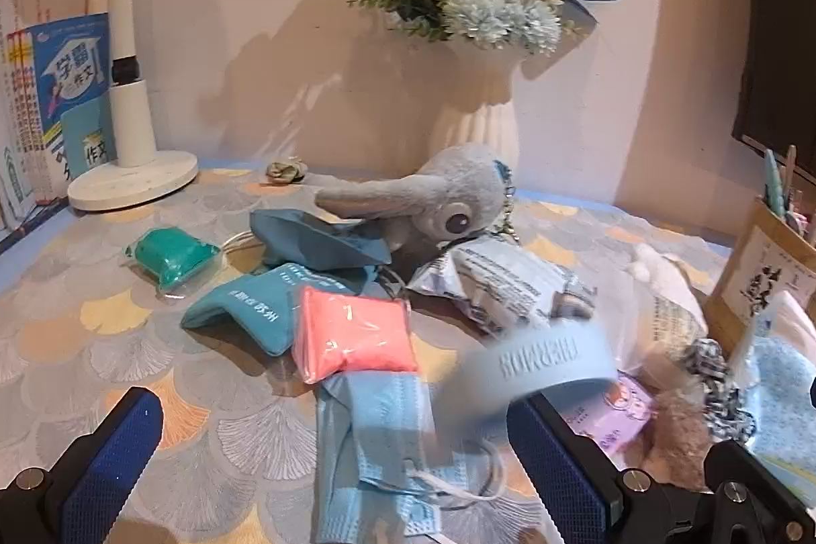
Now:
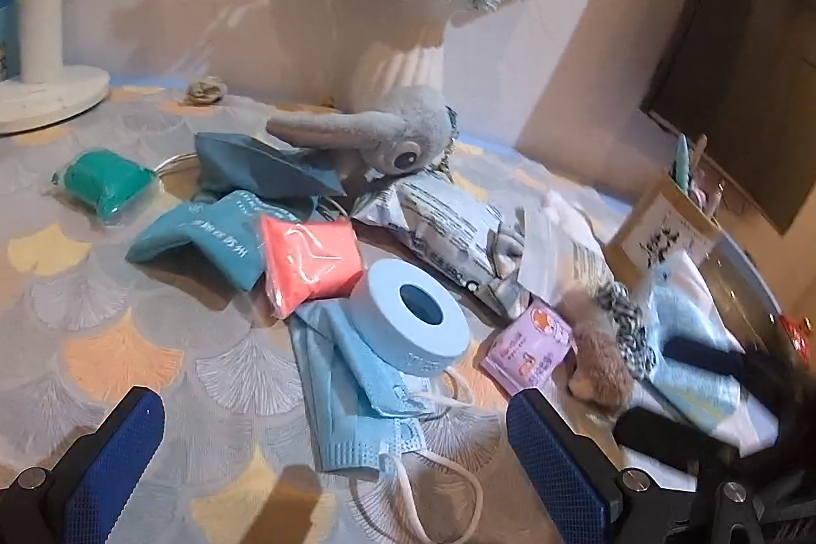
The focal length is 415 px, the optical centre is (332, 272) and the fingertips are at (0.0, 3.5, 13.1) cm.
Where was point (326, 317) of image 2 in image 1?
[346, 387]
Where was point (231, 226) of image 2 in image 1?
[268, 295]
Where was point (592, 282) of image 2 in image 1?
[676, 341]
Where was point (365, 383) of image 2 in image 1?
[367, 454]
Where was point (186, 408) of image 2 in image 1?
[199, 460]
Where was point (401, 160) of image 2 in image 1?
[452, 223]
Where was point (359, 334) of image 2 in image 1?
[382, 406]
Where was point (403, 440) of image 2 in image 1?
[412, 520]
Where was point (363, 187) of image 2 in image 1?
[428, 257]
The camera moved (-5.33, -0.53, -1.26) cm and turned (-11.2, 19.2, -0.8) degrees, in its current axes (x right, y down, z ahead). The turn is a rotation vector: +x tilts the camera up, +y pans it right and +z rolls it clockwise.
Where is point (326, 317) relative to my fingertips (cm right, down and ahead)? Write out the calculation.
Match in image 1: (346, 387)
Lens distortion: small
With the camera's turn undone = (346, 387) rotated by (11.2, -19.2, 0.8) degrees = (203, 305)
Disparity in x = 203 − 326 = -123 px
Pixels from centre = 203 − 332 = -129 px
Depth = (focal length × move right − pixels from centre × move ahead) / disparity = (415 × (-5.33) − (-129) × (-1.26)) / (-123) = (-2211.95 − 162.54) / (-123) = -2374.49 / (-123) = 19.3 cm
Right of the camera = (x − centre x) × depth / focal length = (326 − 332) × 19.3 / 415 = -0.3 cm
Down from the camera = (y − centre y) × depth / focal length = (317 − 272) × 19.3 / 415 = 2.1 cm
From the fingertips = (right, down, depth) − fingertips = (-0.3, 2.1, 19.3) − (0.0, 3.5, 13.1) = (-0.3, -1.4, 6.2) cm
If I closed now, would that point be between the fingertips? no
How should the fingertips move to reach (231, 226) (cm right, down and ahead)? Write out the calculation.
Match in image 1: (268, 295)
Lens distortion: small
With the camera's turn undone = (268, 295) rotated by (11.2, -19.2, 0.8) degrees = (110, 208)
Disparity in x = 110 − 231 = -121 px
Pixels from centre = 110 − 332 = -222 px
Depth = (focal length × move right − pixels from centre × move ahead) / disparity = (415 × (-5.33) − (-222) × (-1.26)) / (-121) = (-2211.95 − 279.72) / (-121) = -2491.67 / (-121) = 20.6 cm
Right of the camera = (x − centre x) × depth / focal length = (231 − 332) × 20.6 / 415 = -5.0 cm
Down from the camera = (y − centre y) × depth / focal length = (226 − 272) × 20.6 / 415 = -2.3 cm
From the fingertips = (right, down, depth) − fingertips = (-5.0, -2.3, 20.6) − (0.0, 3.5, 13.1) = (-5.0, -5.8, 7.5) cm
If I closed now, would that point be between the fingertips? no
